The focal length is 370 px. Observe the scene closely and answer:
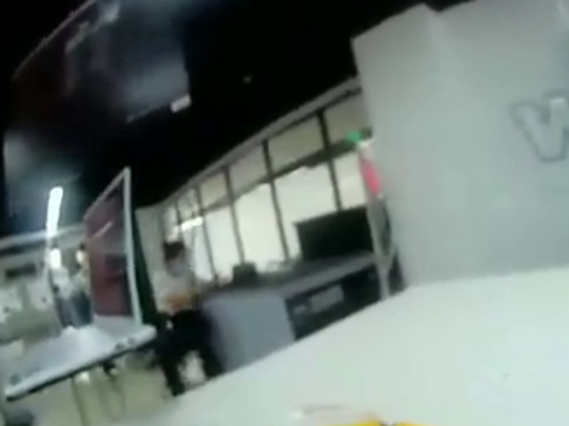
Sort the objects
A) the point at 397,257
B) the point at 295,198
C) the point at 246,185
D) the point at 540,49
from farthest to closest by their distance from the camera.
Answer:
the point at 246,185
the point at 295,198
the point at 397,257
the point at 540,49

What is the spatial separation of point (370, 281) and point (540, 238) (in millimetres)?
1265

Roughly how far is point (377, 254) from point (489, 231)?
2.792ft

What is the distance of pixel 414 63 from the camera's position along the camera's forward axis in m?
2.582

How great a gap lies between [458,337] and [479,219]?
7.054 ft

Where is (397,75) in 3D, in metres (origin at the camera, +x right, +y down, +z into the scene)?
(0.830, -1.100, 2.691)

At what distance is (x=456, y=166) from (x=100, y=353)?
255.4cm

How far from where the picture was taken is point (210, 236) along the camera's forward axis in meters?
5.526

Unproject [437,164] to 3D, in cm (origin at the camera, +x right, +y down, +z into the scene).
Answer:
(110.4, -37.2, 254.8)

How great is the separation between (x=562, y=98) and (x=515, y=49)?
0.502m

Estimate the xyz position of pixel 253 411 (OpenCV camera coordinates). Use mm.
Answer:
(-54, 266, 457)

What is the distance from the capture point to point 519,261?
2160mm

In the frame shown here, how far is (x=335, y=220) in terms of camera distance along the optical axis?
3.089 m

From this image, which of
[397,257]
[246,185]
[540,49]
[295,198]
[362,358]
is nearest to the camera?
[362,358]

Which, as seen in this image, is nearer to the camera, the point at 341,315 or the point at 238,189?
the point at 341,315

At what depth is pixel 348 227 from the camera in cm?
300.0

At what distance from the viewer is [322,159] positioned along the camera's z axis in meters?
3.986

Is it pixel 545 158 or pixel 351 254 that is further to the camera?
pixel 351 254

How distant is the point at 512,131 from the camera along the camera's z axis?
2183 millimetres

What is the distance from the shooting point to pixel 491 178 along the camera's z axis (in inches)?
90.93

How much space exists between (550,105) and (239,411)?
258.5 cm

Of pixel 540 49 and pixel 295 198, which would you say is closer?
pixel 540 49

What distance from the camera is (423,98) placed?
256.1 cm
